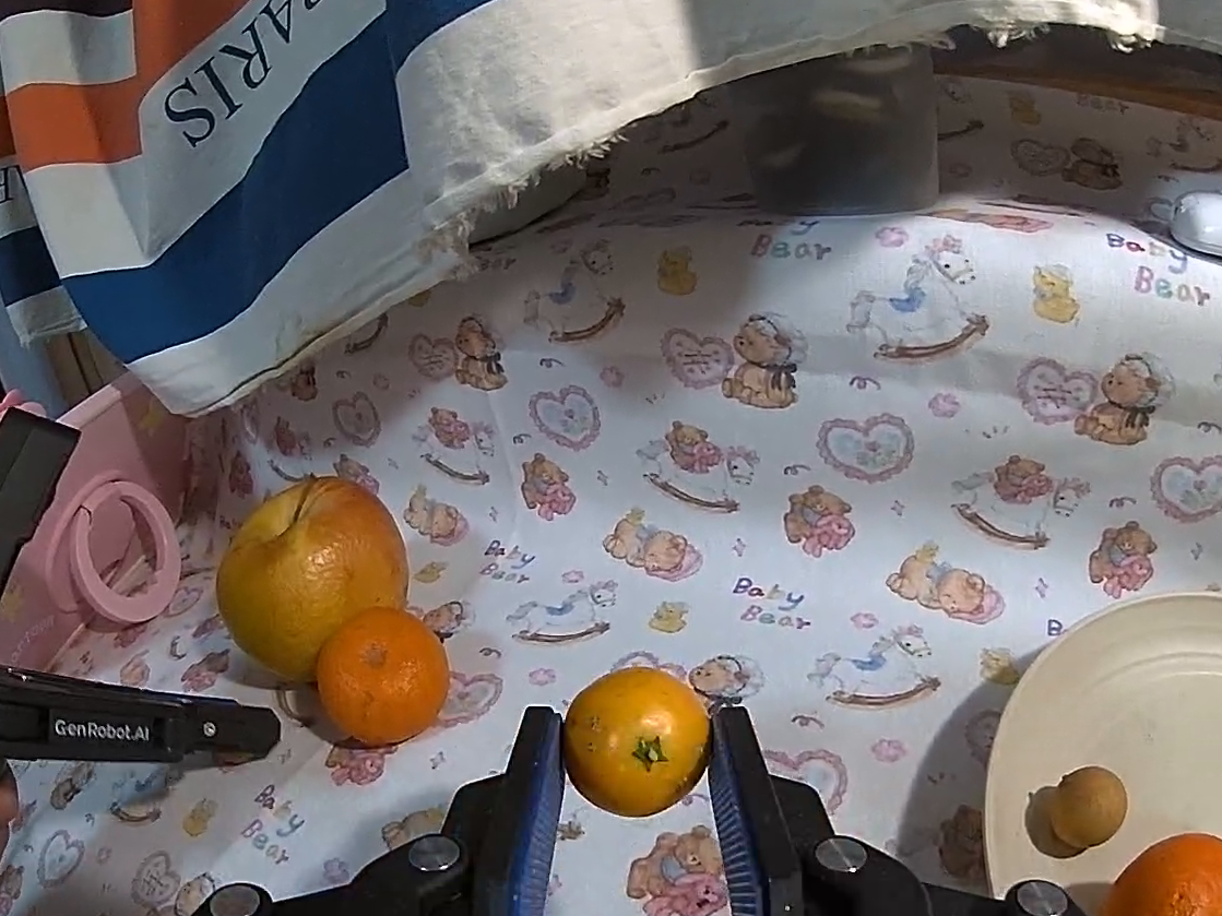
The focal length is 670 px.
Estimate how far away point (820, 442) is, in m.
0.24
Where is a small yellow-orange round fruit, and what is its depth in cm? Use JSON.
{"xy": [638, 725], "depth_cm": 11.1}
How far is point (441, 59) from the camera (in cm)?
12.7
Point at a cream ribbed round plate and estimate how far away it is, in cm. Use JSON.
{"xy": [1160, 691], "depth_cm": 17.6}
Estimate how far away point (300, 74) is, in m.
0.20
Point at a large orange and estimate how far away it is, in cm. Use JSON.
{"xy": [383, 662], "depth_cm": 22.1}
